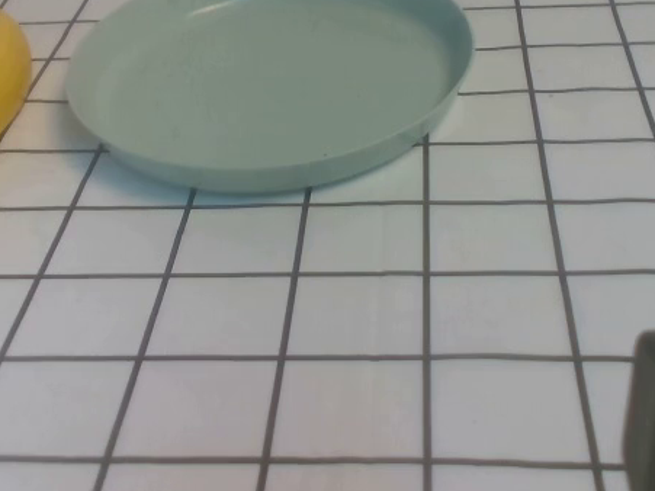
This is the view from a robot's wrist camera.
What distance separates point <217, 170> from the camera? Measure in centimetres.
34.2
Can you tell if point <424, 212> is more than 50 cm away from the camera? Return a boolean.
false
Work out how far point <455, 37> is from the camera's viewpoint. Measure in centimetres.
41.8
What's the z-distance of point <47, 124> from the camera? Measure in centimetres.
41.0
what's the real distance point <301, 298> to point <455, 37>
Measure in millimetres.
173
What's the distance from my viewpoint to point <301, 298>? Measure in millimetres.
313
